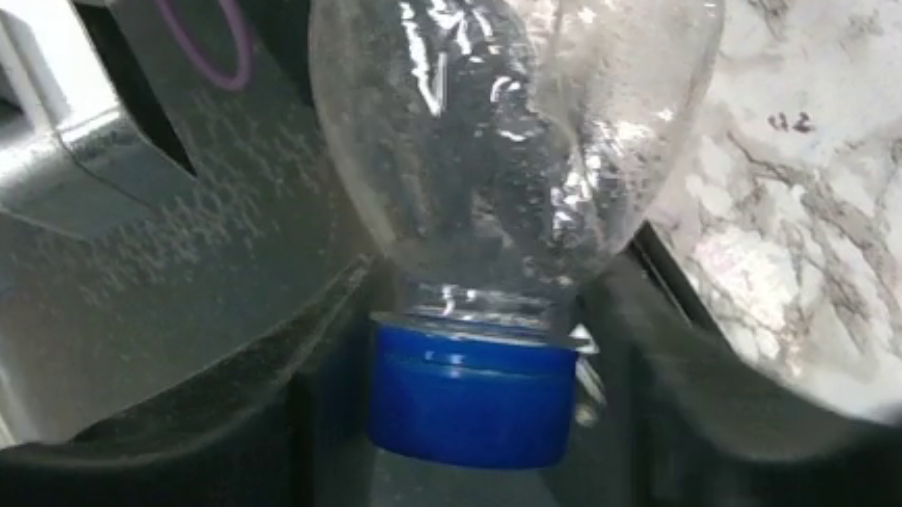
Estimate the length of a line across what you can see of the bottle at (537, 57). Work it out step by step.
True size: about 6.1 cm
Edges: (310, 46), (710, 66)
Apparent size = sqrt((710 - 310)^2 + (66 - 46)^2) = 400 px
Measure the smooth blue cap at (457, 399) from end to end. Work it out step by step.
True size: about 2.8 cm
Edges: (373, 388), (571, 414)
Apparent size = sqrt((571 - 373)^2 + (414 - 388)^2) = 200 px
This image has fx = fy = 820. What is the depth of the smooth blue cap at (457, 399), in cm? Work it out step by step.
Distance from the camera = focal length * true size / apparent size = 820 * 2.8 / 200 = 11.5 cm
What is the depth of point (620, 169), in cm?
11.5
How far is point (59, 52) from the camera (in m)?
0.110
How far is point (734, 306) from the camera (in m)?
0.423
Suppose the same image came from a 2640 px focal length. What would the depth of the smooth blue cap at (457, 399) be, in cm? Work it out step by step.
Distance from the camera = focal length * true size / apparent size = 2640 * 2.8 / 200 = 37.0 cm
